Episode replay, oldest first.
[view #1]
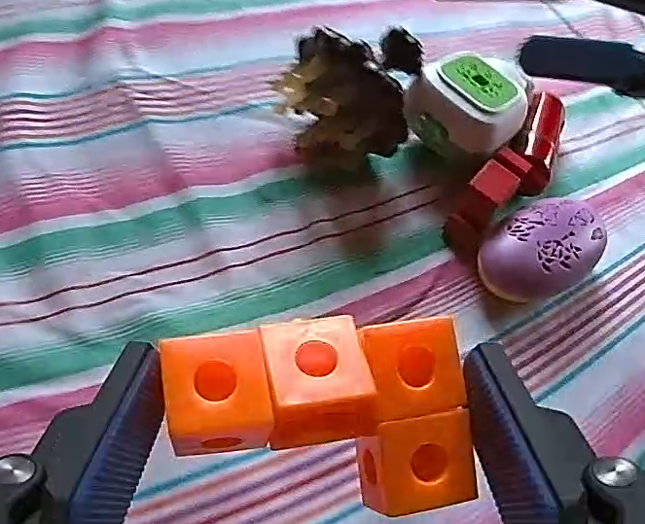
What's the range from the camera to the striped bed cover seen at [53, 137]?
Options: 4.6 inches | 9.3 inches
9.3 inches
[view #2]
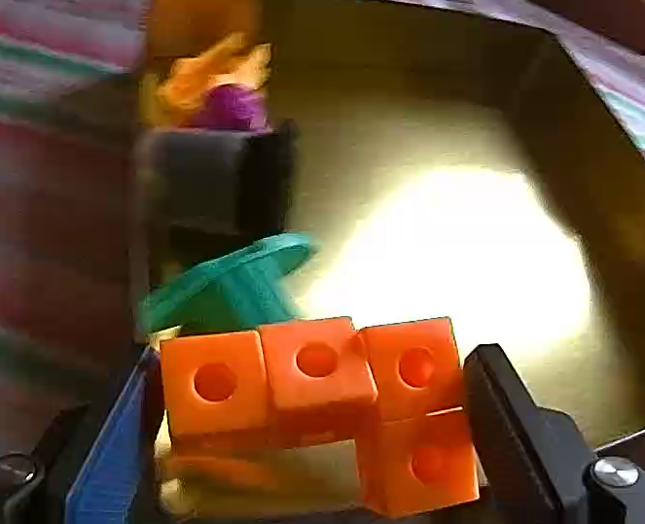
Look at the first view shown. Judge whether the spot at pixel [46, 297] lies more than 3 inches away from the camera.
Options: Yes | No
Yes
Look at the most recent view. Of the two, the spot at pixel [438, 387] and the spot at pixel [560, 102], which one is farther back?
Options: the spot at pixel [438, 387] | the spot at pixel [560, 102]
the spot at pixel [560, 102]
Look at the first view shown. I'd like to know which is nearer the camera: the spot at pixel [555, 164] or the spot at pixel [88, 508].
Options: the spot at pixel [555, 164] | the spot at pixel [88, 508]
the spot at pixel [88, 508]
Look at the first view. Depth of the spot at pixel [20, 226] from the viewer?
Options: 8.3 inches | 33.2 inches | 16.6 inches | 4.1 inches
8.3 inches
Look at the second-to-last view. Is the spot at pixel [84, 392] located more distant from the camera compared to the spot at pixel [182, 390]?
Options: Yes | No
Yes
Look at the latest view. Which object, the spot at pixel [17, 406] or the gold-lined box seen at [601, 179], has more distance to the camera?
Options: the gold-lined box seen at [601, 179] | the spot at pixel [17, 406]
the gold-lined box seen at [601, 179]
